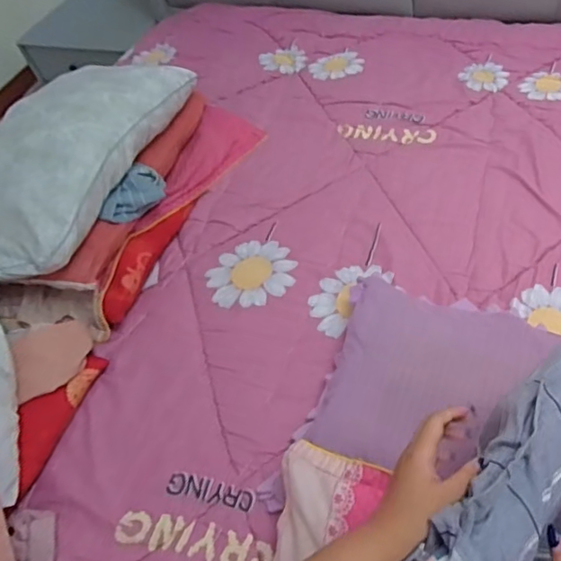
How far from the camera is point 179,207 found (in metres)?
1.265

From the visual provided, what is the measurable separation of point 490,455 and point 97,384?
30.59 inches

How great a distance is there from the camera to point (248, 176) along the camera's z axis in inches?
52.04

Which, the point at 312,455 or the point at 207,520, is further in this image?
the point at 207,520

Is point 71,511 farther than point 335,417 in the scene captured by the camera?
Yes

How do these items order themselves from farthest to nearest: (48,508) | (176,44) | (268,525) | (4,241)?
1. (176,44)
2. (4,241)
3. (48,508)
4. (268,525)

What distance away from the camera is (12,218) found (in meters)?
1.056

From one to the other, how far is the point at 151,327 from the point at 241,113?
23.97 inches

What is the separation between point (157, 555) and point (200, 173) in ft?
2.503

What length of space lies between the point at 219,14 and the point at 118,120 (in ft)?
2.798

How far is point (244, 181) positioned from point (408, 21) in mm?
784

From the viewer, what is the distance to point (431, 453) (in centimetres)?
48.7

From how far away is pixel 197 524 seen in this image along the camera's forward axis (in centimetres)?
91.3

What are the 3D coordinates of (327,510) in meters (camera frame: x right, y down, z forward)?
(0.069, 0.292, 0.737)

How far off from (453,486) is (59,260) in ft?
2.649

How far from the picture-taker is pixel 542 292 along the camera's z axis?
3.172ft

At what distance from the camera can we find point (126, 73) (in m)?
1.213

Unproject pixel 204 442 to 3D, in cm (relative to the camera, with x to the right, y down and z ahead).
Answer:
(-11.1, 26.3, 98.0)

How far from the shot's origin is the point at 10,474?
3.127 feet

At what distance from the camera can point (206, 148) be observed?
133.7cm

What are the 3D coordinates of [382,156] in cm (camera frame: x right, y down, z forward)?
(25.3, -30.3, 129.0)

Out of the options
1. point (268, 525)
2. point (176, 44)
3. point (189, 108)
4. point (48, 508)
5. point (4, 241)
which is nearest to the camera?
point (268, 525)

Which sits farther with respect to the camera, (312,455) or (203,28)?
(203,28)
